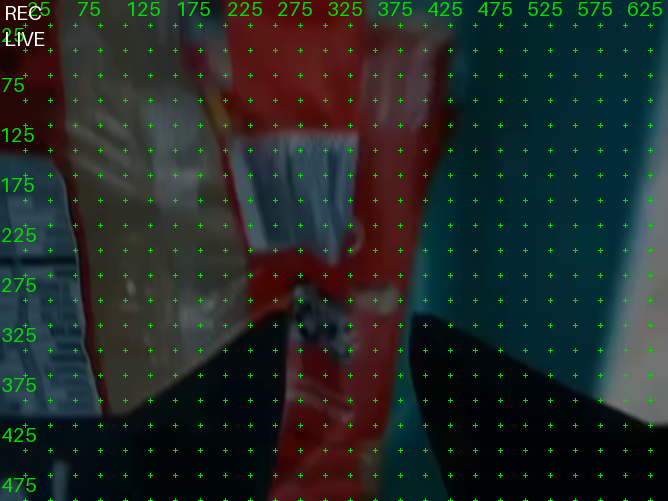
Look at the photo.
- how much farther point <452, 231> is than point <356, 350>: 0.034 m
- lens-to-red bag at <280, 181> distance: 0.122 m
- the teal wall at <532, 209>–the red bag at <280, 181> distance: 0.078 m
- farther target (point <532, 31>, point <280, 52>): point <532, 31>
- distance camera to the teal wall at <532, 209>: 0.141 m
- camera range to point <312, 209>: 0.124 m
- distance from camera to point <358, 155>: 0.122 m
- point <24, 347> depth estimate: 0.134 m
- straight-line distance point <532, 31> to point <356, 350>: 0.108 m
